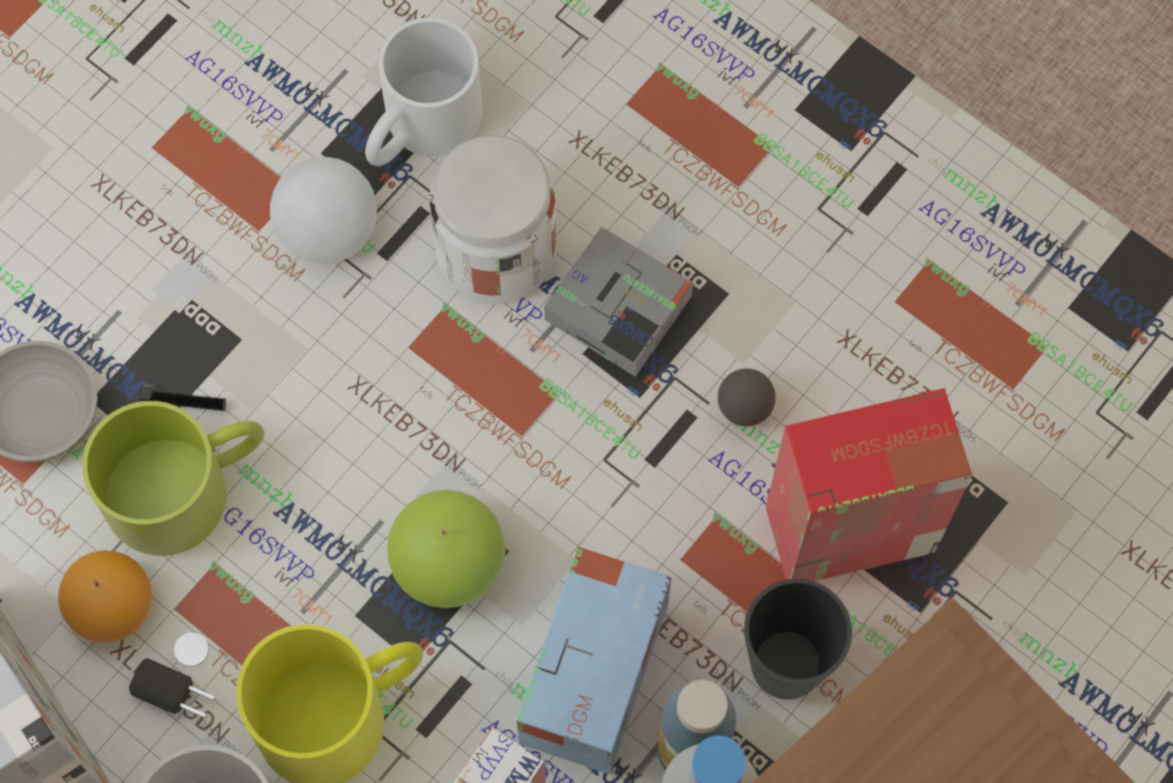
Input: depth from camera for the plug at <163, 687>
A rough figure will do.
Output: 167 cm
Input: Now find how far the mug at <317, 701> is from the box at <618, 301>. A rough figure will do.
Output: 34 cm
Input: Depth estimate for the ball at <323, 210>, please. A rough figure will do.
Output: 172 cm
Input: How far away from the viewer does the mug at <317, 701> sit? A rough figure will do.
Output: 168 cm
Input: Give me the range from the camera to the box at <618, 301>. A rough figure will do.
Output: 175 cm
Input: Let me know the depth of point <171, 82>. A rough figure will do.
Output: 183 cm
